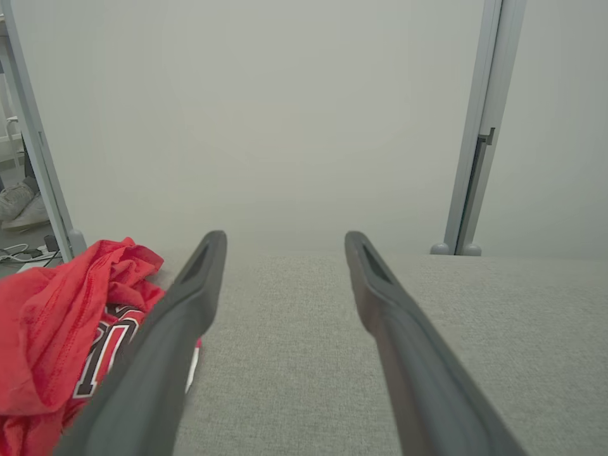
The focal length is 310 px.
proximity winner pixel (13,53) vs pixel (188,22): pixel (188,22)
est. distance pixel (188,22) to pixel (245,228) (inches): 18.0
less depth (pixel (484,325) vs pixel (395,215)): pixel (484,325)
pixel (52,102) depth (inches): 27.1
3D distance between pixel (484,325) and pixel (546,190) (inches): 20.4
line length pixel (52,102) to pixel (395,215) (inches): 33.3
